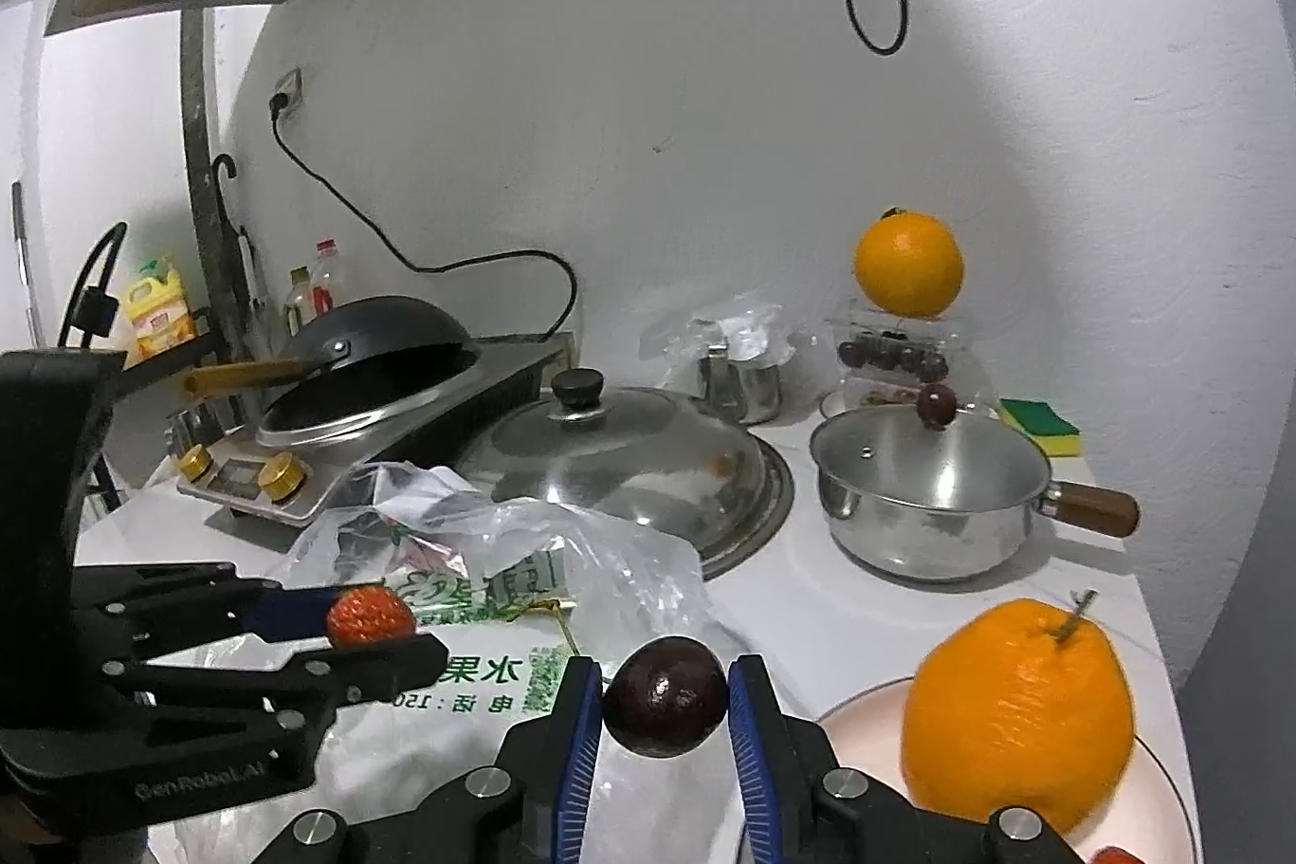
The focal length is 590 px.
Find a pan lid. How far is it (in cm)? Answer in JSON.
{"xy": [631, 452], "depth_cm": 41.4}
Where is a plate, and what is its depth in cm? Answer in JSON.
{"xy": [1122, 817], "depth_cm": 16.4}
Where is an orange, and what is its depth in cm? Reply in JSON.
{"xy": [910, 268], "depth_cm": 40.1}
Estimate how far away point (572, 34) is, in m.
0.520
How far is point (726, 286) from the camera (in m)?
0.626
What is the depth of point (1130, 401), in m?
0.478
